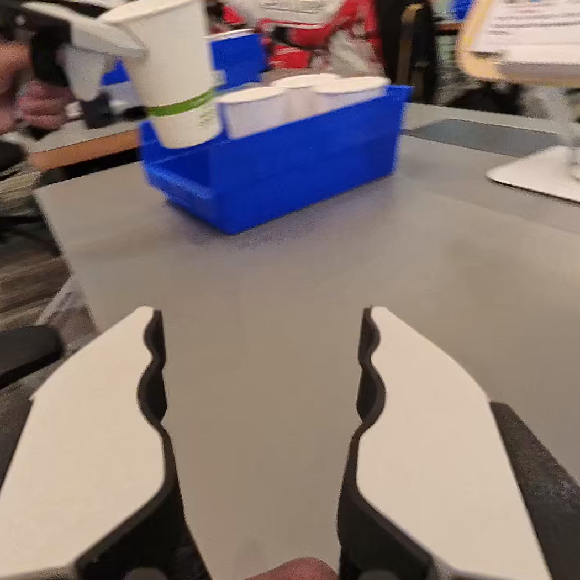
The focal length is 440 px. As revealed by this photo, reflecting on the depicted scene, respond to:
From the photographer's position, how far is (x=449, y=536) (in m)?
0.06

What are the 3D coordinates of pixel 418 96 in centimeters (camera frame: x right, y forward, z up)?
(43.5, 165.1, 63.7)

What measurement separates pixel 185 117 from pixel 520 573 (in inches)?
17.34

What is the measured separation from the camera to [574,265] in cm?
39.1

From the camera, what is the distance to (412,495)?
2.71 inches

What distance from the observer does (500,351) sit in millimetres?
307

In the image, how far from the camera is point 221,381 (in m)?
0.30

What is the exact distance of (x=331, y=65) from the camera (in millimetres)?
1478

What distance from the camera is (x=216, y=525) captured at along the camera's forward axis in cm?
21.1

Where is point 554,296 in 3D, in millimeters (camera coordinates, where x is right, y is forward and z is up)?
(202, 356, -10)

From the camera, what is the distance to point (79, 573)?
55 mm

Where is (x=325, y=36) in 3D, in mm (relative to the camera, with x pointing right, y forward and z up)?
(95, 1404, 715)

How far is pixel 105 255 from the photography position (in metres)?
0.51
